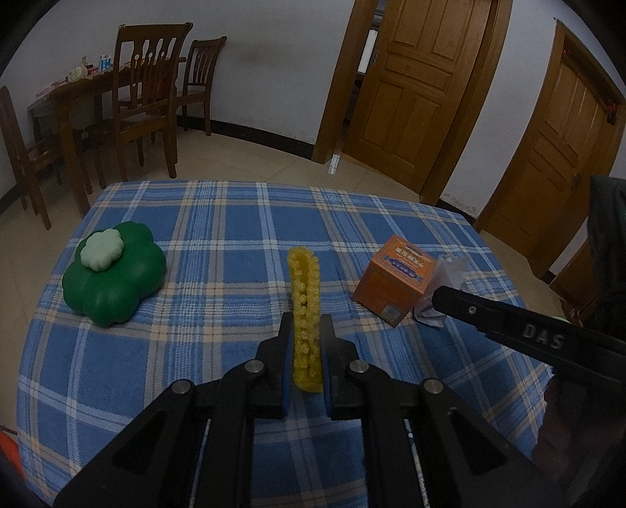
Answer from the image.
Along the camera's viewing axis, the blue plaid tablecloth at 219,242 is 0.20 m out.
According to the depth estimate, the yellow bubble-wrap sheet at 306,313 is 0.11 m from the camera.
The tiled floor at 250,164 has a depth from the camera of 1.51 m.
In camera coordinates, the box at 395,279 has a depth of 0.16 m.
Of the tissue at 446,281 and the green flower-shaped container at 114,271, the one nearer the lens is the green flower-shaped container.
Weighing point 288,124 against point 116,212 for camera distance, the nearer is point 116,212.
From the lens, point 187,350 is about 0.13 m away.
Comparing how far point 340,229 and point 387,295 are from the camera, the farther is point 340,229.
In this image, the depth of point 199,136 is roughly 1.77 m.
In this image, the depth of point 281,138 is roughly 1.70 m.
